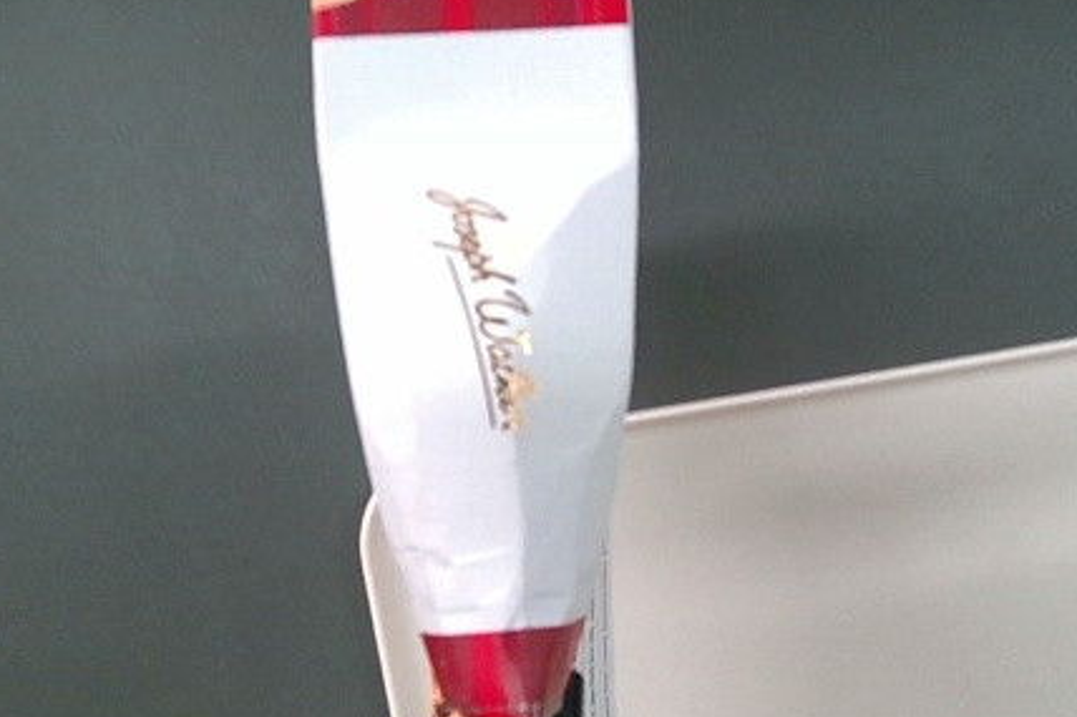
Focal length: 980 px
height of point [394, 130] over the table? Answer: It's 21.7 centimetres up.
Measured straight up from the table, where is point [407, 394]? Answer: Its height is 22.0 centimetres.
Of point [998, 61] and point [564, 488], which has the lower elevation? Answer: It's point [998, 61].
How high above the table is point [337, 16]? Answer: It's 21.4 centimetres up.
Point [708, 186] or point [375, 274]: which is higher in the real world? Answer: Point [375, 274] is higher.
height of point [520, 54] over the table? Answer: Its height is 21.5 centimetres.
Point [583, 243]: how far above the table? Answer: Its height is 21.7 centimetres.
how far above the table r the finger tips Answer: The drop is 18.5 centimetres.
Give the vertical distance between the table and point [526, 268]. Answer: It's 21.9 centimetres up.
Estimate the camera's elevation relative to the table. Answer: The camera is at 34.5 centimetres.
